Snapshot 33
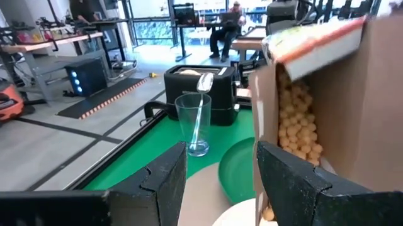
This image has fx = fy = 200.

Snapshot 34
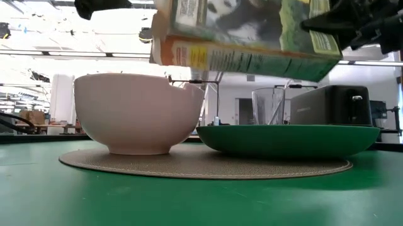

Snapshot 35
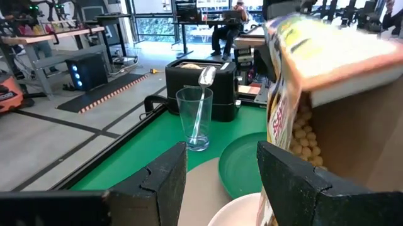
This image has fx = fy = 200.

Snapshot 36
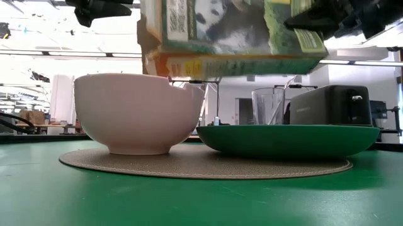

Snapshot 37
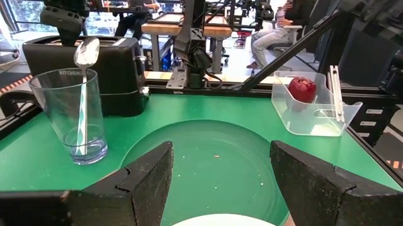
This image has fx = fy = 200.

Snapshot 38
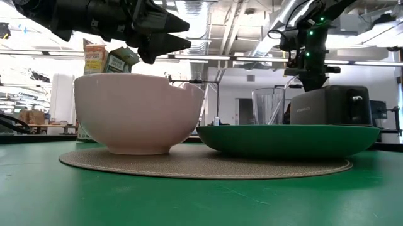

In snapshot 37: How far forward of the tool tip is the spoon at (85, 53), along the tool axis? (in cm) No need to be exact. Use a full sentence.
For the fingertips to be even with the spoon at (85, 53), the arm must advance 25 centimetres.
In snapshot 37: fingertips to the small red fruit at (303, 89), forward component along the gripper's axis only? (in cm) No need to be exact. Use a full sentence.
The remaining forward travel before the fingers are even with the small red fruit at (303, 89) is 37 centimetres.
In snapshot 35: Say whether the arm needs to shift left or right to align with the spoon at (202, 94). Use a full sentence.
For alignment with the spoon at (202, 94), the direction of travel is left.
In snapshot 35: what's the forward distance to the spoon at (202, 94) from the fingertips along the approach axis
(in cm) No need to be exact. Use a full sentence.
Only counting the approach direction, the spoon at (202, 94) is forward of the fingertip plane by 40 centimetres.
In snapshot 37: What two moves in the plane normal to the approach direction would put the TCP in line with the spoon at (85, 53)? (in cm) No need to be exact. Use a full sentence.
To line the gripper up with the spoon at (85, 53), it should move 21 centimetres left and 4 centimetres up.
